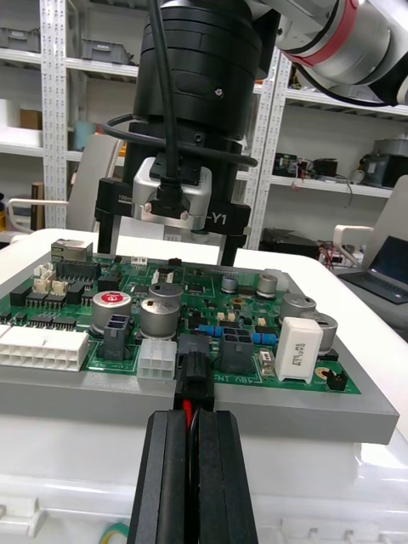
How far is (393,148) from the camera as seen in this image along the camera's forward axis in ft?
8.093

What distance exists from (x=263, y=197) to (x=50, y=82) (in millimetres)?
1726

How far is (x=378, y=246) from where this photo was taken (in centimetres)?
172.5

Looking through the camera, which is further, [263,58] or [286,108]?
[286,108]

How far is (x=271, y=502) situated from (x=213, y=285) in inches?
5.19

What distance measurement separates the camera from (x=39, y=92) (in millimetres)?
2669

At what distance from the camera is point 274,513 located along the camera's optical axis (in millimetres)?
142

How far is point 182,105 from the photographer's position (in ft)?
0.662

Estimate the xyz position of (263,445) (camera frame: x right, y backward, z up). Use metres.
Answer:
(0.026, -0.139, -0.074)

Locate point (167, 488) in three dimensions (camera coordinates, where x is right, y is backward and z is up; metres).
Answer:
(-0.008, -0.080, -0.052)

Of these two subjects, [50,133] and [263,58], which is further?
[50,133]

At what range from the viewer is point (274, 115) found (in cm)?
245.5

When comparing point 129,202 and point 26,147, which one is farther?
point 26,147

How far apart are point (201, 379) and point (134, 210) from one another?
0.305 feet

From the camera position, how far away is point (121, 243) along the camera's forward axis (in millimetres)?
825

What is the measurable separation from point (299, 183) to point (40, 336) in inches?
102.24

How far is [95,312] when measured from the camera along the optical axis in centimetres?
15.7

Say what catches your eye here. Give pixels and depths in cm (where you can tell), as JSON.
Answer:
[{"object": "edge connector", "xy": [194, 350], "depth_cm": 13.8}, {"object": "plug", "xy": [194, 378], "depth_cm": 11.8}, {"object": "harness", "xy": [185, 410]}]
